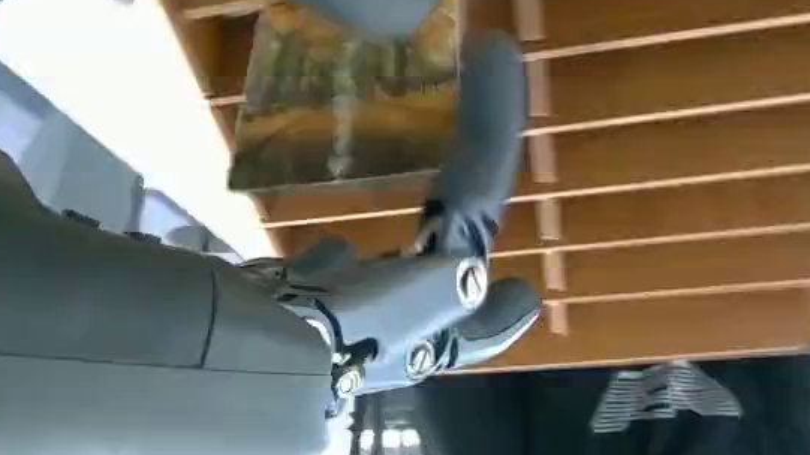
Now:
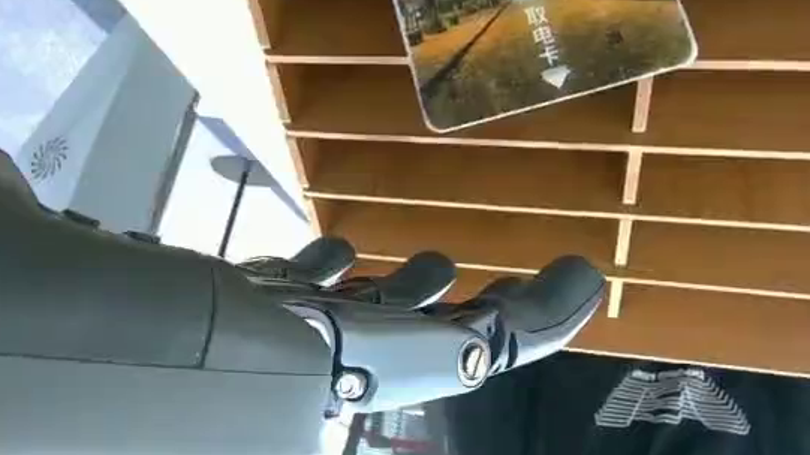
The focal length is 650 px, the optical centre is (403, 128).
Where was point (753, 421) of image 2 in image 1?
[744, 401]
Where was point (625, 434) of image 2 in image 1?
[623, 435]
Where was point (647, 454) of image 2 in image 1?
[648, 450]
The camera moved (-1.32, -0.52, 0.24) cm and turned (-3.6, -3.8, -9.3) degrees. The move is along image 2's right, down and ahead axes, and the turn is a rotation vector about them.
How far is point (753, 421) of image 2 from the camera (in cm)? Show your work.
Match in image 1: (744, 401)
Lens distortion: small
Corrected for the turn = (744, 401) rotated by (3.6, 3.8, 9.3) degrees = (744, 418)
Disparity in x = 744 − 753 = -9 px, too small to triangulate
Depth by eye ≈ 81.8 cm
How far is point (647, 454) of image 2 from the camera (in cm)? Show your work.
Match in image 1: (648, 450)
Lens distortion: small
Corrected for the turn = (648, 450) rotated by (3.6, 3.8, 9.3) degrees = (638, 446)
Disparity in x = 638 − 647 = -9 px, too small to triangulate
Depth by eye ≈ 79.9 cm
